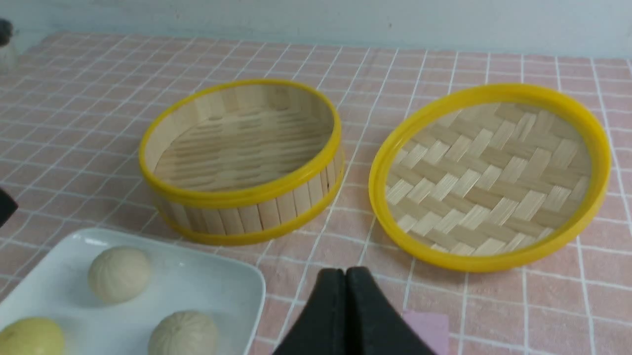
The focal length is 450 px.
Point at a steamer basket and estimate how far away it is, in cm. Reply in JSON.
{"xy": [240, 153], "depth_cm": 53.1}
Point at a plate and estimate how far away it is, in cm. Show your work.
Pixel: (205, 282)
Endpoints: (12, 291), (264, 291)
Size in pixels = 264 − 12 = 252 px
True size ≈ 23.1 cm
Distance from the camera = focal length × true size / size in pixels = 450 × 23.1 / 252 = 41.2 cm
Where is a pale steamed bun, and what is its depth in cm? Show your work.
Pixel: (119, 274)
Endpoints: (111, 248), (128, 300)
Size in pixels = √((128 − 111)² + (300 − 248)²) = 55 px
True size ≈ 4.8 cm
Distance from the camera = focal length × true size / size in pixels = 450 × 4.8 / 55 = 39.3 cm
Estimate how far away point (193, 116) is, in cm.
56.5
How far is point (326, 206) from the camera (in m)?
0.492
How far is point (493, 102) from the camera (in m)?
0.509
